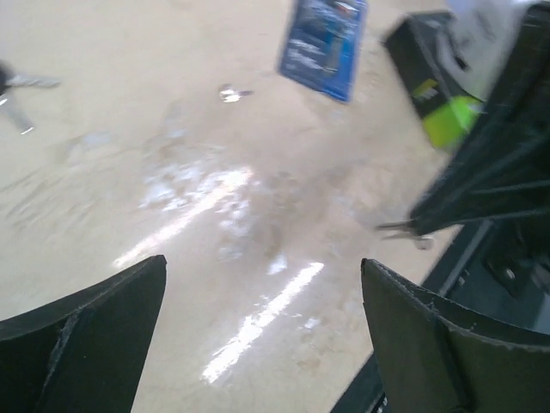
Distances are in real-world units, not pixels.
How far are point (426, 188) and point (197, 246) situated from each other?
1.032 feet

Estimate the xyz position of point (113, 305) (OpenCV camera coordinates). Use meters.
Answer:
(-0.050, 0.029, 0.099)

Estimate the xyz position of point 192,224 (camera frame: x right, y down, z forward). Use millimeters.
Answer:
(-85, 15, 322)

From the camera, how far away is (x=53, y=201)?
283 mm

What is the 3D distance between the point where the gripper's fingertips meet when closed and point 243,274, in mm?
187

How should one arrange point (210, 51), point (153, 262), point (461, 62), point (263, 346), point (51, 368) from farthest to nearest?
1. point (461, 62)
2. point (210, 51)
3. point (263, 346)
4. point (153, 262)
5. point (51, 368)

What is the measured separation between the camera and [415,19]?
45.3 cm

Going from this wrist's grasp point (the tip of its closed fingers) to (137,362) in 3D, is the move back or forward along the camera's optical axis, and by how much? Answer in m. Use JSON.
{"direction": "back", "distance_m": 0.031}

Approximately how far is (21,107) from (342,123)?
33.6 cm

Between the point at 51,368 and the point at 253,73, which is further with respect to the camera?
the point at 253,73

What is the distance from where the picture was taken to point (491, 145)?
177 millimetres

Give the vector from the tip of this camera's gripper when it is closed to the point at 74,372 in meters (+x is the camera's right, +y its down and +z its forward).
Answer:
(-0.042, 0.015, -0.068)

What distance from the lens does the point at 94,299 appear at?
9.3 cm

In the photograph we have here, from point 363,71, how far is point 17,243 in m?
0.44

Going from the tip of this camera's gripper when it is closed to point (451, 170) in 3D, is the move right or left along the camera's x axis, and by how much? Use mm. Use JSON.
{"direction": "right", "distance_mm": 105}

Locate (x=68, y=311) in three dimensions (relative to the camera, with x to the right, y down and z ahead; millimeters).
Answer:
(-54, 26, 84)

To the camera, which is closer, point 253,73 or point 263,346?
point 263,346

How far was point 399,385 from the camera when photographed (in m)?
0.10

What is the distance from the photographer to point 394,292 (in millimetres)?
105

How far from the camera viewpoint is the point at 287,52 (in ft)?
1.38

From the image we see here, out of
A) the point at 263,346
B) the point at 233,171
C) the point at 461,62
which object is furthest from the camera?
the point at 461,62

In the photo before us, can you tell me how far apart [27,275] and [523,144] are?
1.139 ft

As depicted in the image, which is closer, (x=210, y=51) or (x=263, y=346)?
(x=263, y=346)

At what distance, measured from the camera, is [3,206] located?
0.883ft

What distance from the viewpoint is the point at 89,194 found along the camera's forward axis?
0.29 m

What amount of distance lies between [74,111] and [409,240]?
392 millimetres

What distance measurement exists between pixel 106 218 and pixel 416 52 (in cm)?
43.5
